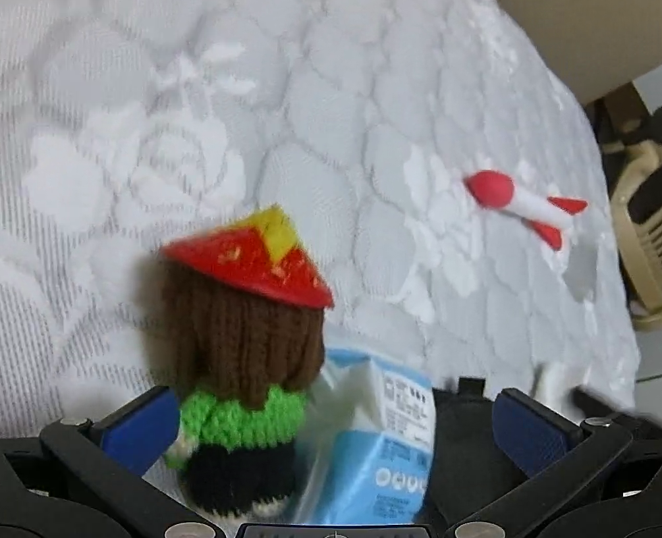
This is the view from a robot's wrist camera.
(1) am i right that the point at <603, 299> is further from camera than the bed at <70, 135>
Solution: Yes
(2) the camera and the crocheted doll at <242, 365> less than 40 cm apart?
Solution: Yes
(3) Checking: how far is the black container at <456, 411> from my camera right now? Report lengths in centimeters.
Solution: 28.2 cm
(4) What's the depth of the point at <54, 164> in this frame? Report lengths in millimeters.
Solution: 187 mm
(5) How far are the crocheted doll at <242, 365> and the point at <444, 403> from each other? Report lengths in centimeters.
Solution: 15.6 cm
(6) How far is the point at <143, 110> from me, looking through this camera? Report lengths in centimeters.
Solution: 22.5 cm
